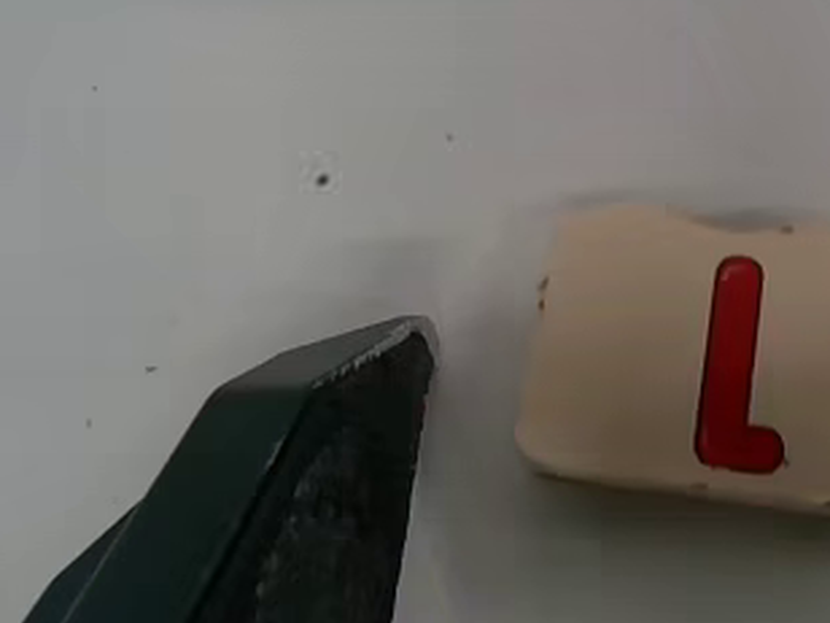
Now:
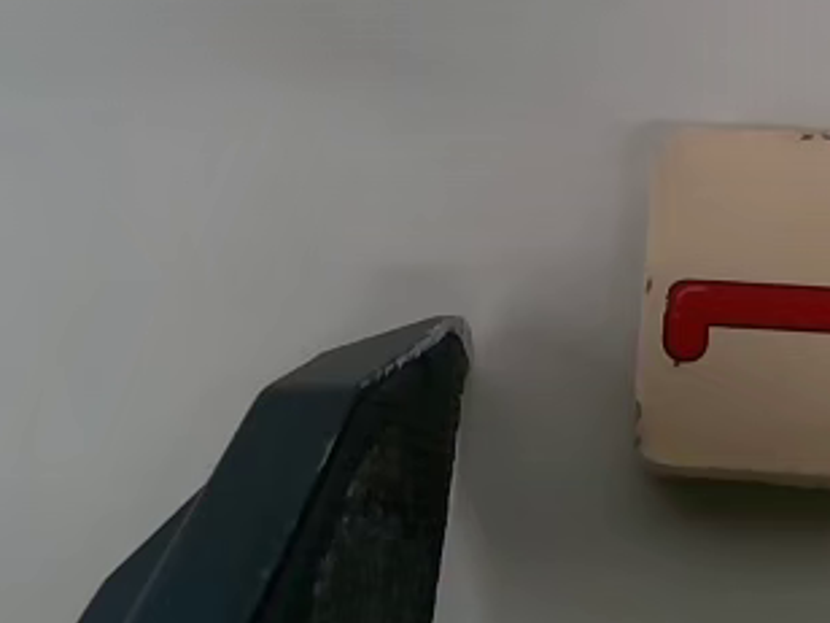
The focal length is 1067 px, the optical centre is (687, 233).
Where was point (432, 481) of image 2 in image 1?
on the gripper
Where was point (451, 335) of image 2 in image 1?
on the gripper
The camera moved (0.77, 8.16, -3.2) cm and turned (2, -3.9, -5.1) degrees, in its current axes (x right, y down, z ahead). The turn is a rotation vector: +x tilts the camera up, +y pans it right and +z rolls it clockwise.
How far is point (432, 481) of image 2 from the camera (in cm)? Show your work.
Match in image 1: it moves with the camera, so can't triangulate
Depth by eye ≈ 9.1 cm
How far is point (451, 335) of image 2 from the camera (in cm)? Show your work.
Match in image 1: it moves with the camera, so can't triangulate
Depth by eye ≈ 9.9 cm
